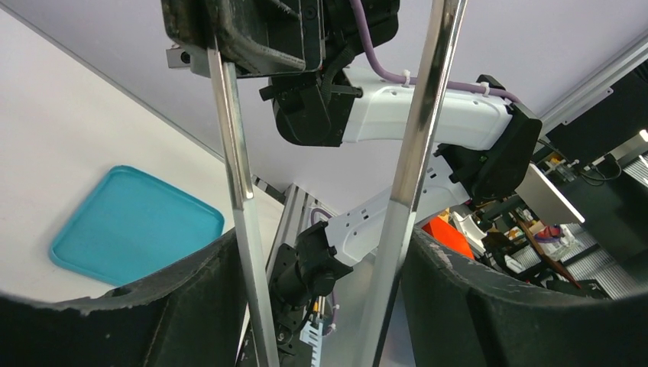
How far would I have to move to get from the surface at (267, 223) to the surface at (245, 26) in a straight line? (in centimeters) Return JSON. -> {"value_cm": 56.9}
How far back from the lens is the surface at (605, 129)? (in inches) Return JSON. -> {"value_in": 29.7}
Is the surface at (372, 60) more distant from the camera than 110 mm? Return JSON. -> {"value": true}
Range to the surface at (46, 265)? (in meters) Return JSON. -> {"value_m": 0.356}
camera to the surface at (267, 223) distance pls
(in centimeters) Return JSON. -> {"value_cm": 65.0}
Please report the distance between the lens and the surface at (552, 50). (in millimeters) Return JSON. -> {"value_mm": 618}
